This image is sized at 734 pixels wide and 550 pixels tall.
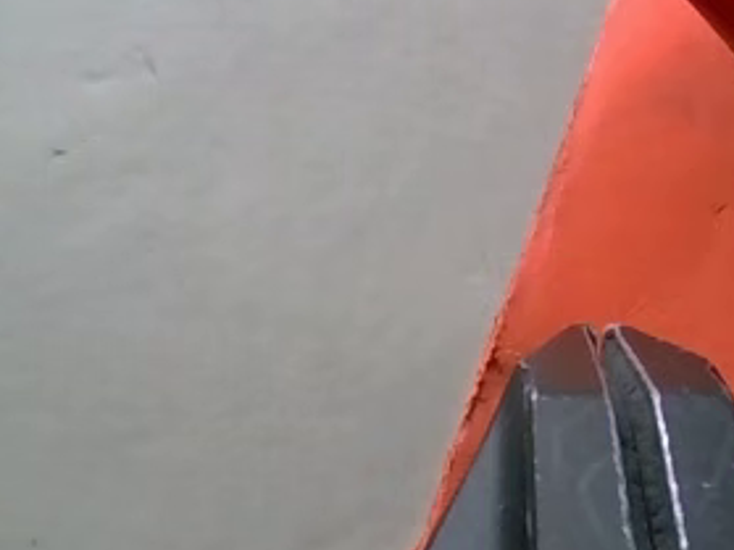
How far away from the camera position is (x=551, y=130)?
0.407ft

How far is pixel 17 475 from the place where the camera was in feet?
0.324

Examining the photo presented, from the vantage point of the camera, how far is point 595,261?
4.32 inches

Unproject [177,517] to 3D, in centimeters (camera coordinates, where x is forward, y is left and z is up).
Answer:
(9.7, 1.7, -2.2)

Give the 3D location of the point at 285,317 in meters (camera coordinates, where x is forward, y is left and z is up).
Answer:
(0.108, 0.008, -0.004)

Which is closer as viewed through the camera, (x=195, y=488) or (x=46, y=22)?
(x=195, y=488)

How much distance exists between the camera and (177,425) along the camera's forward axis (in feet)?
0.334

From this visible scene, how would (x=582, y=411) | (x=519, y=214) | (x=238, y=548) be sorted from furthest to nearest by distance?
(x=519, y=214), (x=238, y=548), (x=582, y=411)

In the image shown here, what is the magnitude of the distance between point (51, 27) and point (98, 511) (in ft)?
0.201

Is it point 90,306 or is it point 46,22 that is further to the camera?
point 46,22

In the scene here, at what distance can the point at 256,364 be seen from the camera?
4.15 inches

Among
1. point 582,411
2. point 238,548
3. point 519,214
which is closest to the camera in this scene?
point 582,411

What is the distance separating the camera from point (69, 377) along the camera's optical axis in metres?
0.104

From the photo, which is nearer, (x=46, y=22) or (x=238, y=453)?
(x=238, y=453)

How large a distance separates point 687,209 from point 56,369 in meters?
0.068

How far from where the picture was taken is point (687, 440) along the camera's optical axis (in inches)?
2.69

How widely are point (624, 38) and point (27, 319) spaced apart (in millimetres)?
78

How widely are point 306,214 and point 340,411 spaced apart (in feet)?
0.079

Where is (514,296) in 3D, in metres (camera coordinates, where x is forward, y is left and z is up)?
(0.110, -0.016, -0.002)

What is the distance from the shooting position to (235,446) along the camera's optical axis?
10.1 centimetres

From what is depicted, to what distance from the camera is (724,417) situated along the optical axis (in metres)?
0.071

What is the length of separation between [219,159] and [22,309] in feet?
0.087
